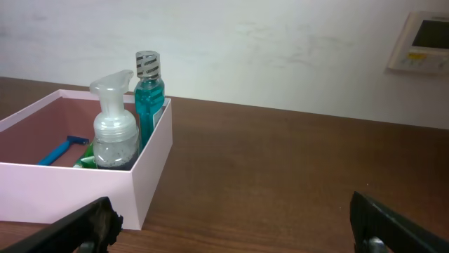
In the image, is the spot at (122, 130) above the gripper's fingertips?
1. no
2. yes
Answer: 2. yes
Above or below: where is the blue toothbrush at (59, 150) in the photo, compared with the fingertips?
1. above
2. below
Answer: 1. above
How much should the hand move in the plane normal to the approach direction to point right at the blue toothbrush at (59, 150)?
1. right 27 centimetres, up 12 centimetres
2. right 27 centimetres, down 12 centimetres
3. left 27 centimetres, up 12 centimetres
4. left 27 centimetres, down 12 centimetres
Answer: 4. left 27 centimetres, down 12 centimetres
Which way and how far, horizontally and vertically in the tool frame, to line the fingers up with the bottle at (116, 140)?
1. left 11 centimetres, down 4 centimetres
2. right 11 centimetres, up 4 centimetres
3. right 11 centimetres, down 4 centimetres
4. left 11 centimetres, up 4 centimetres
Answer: 1. left 11 centimetres, down 4 centimetres
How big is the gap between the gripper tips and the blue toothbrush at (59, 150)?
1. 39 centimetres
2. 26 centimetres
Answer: 1. 39 centimetres
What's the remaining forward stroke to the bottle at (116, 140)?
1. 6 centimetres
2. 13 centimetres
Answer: 2. 13 centimetres
